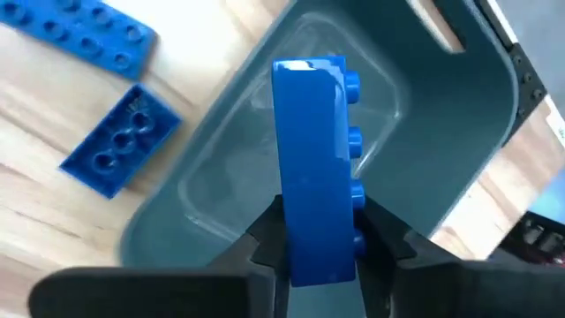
Camera-to-long blue block located at (308, 168) range? -> 3.0 inches
Camera-to-surface at (365, 269) range? -> 3.2 inches
Camera-to-surface at (138, 164) range? -> 6.6 inches
Camera-to-surface at (529, 185) range? -> 12.0 inches
